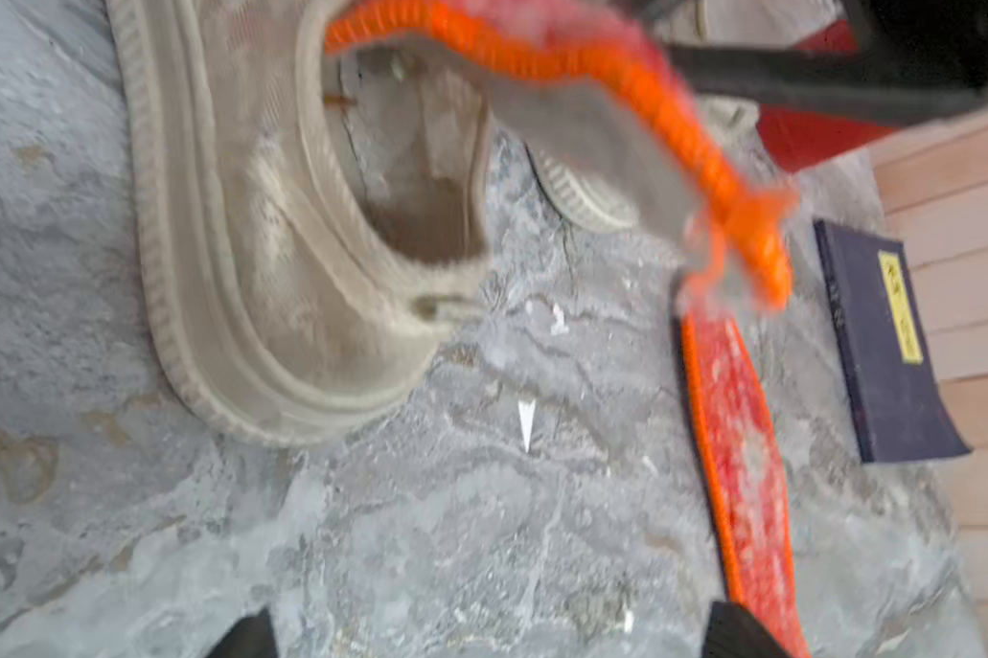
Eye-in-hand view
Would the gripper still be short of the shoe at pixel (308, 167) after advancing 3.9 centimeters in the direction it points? yes
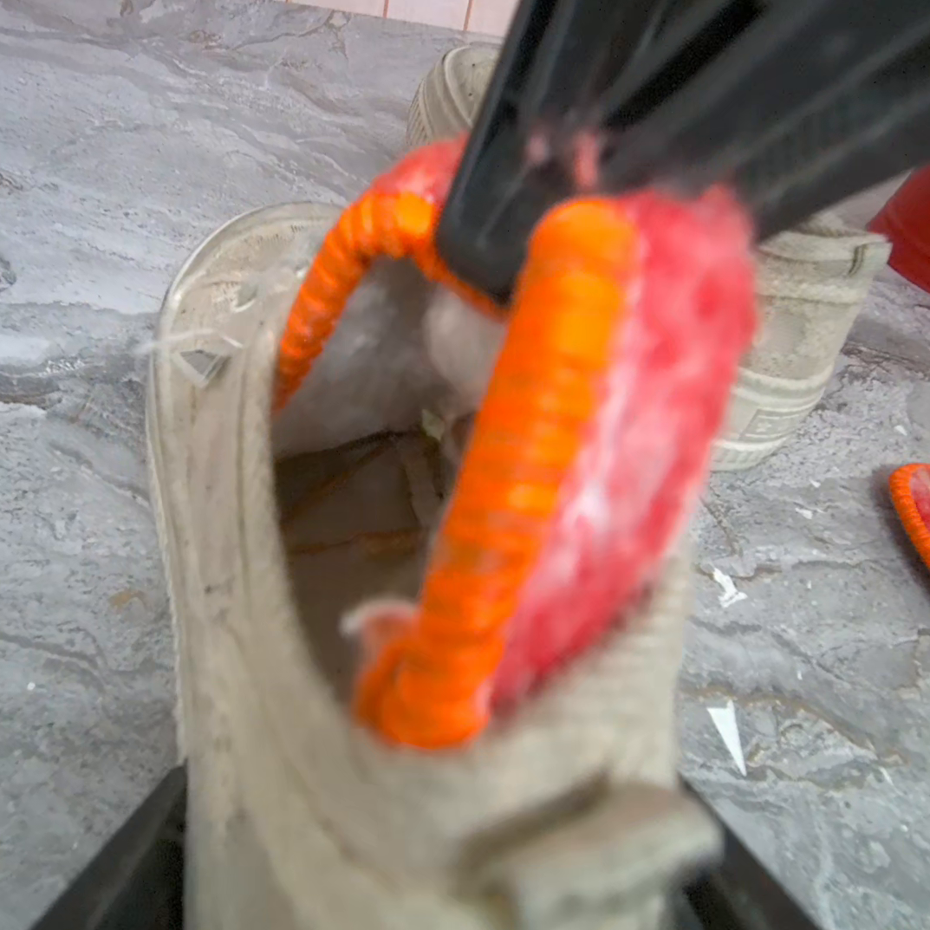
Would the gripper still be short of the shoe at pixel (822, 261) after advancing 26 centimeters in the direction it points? no
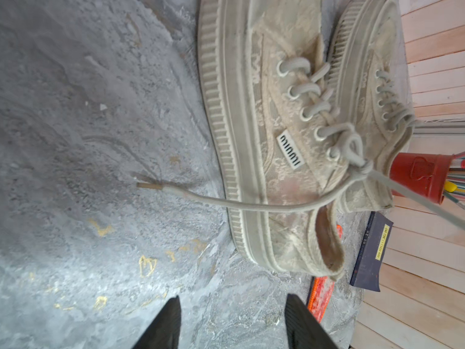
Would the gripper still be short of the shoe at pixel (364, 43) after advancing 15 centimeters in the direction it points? yes
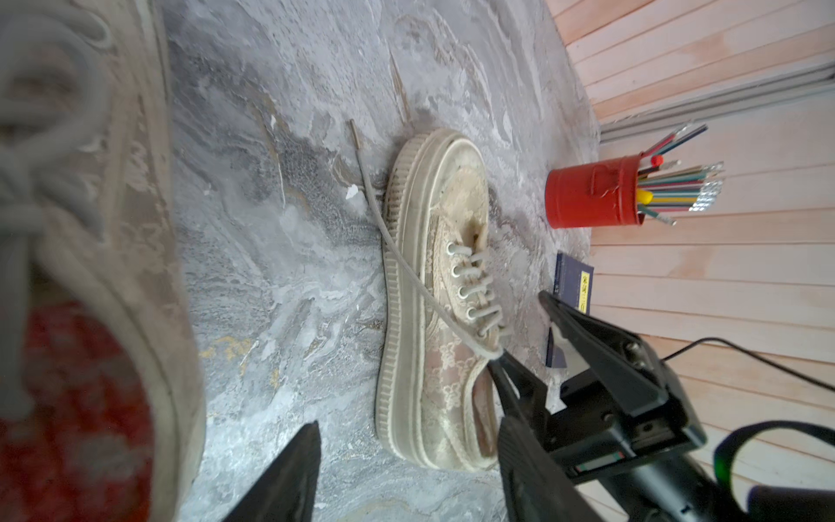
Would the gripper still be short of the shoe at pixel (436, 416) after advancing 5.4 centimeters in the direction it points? yes
